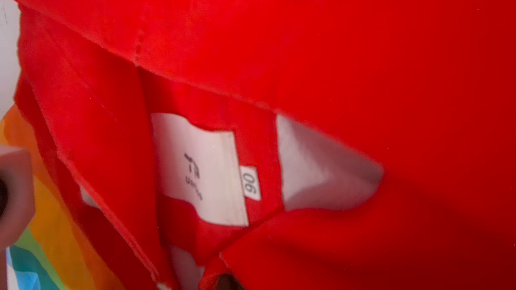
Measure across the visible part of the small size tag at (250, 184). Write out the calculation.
True size ≈ 1.0 cm
Opposite edges: (247, 166), (253, 199)
Apparent size = √((253 - 247)² + (199 - 166)²) = 34 px
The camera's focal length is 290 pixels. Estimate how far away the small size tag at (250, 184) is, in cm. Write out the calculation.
Distance = focal length · true size / apparent size = 290 · 1.0 / 34 = 8.5 cm
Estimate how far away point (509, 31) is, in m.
0.04
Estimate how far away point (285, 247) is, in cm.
8.2
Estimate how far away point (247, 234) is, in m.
0.09
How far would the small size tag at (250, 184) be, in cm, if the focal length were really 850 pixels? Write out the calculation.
Distance = focal length · true size / apparent size = 850 · 1.0 / 34 = 25.0 cm
